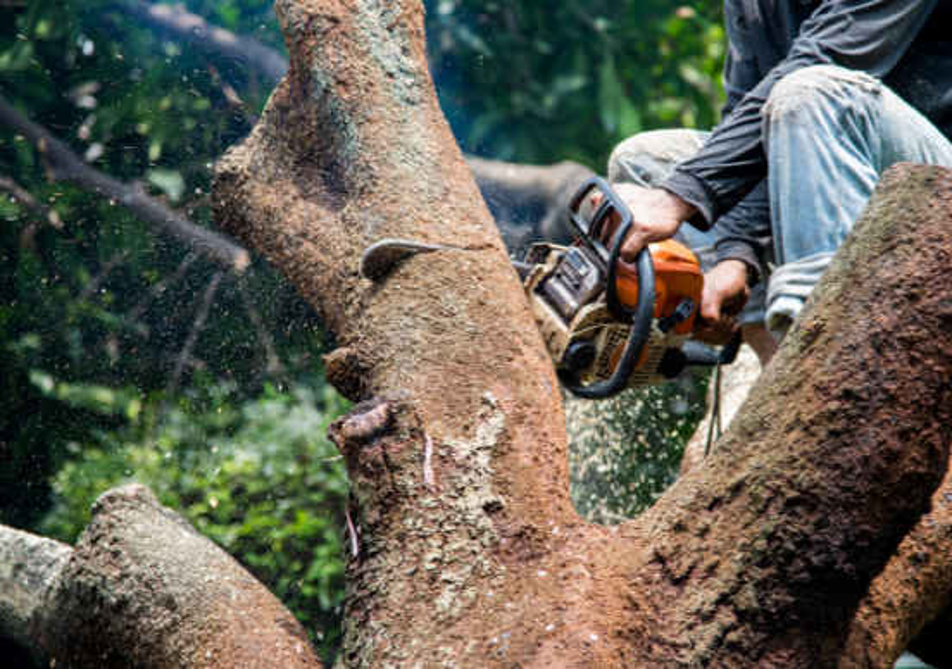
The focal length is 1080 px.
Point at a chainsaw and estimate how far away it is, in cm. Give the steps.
Pixel: (602, 302)
Endpoints: (382, 240), (737, 347)
Span in pixels = √((737 - 382)² + (347 - 240)²) = 371 px
Physical span ≈ 65.2 cm
Depth = focal length · physical span / span in pixels = 1080 · 65.2 / 371 = 189.8 cm
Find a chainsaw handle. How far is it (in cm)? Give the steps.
Pixel: (633, 338)
Endpoints: (597, 399), (651, 254)
Span in pixels = √((651 - 597)² + (399 - 254)²) = 155 px
Physical span ≈ 26.0 cm
Depth = focal length · physical span / span in pixels = 1080 · 26.0 / 155 = 181.2 cm
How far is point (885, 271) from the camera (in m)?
1.274
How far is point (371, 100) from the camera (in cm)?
198.8
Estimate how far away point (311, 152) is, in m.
2.049
